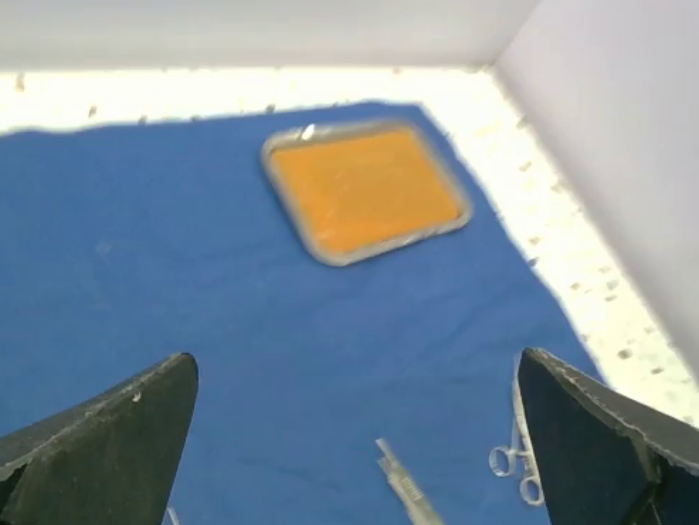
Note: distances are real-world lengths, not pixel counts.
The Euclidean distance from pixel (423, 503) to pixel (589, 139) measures 25.6 in.
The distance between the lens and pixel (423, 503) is 20.7 in.
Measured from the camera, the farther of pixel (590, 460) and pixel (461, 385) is pixel (461, 385).
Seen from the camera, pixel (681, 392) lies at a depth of 29.5 in.
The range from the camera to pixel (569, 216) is 33.9 in.
